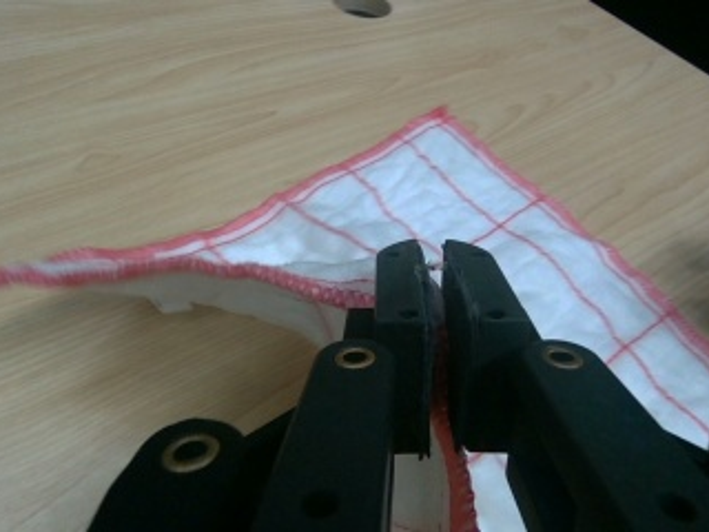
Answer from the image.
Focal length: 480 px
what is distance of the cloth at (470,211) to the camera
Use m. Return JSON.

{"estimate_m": 0.27}

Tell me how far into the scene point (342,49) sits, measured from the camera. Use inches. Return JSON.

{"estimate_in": 14}

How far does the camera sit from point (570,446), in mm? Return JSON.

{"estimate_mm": 54}

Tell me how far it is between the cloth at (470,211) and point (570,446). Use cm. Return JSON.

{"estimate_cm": 22}

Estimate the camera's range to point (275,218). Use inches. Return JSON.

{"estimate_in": 10}

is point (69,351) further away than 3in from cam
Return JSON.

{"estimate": true}

